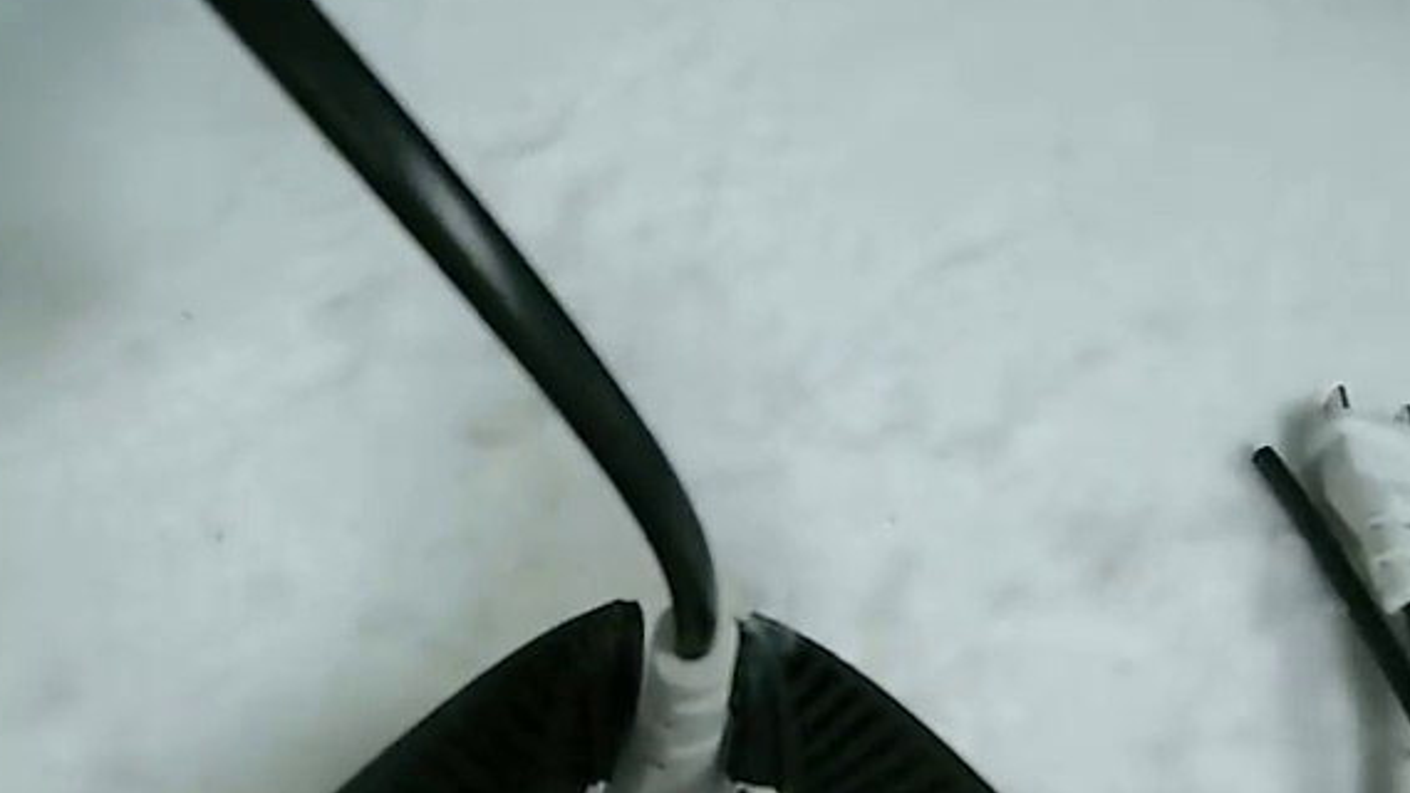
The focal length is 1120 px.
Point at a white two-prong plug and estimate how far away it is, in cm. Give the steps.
Location: (662, 771)
Edge pixels: (624, 756), (733, 780)
Apparent size = sqrt((733 - 624)**2 + (780 - 756)**2) = 112 px
Actual size ~ 1.2 cm
Depth = focal length * actual size / apparent size = 1120 * 1.2 / 112 = 12.0 cm
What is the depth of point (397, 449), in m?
0.206
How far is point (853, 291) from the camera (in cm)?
23.4
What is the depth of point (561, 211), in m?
0.246
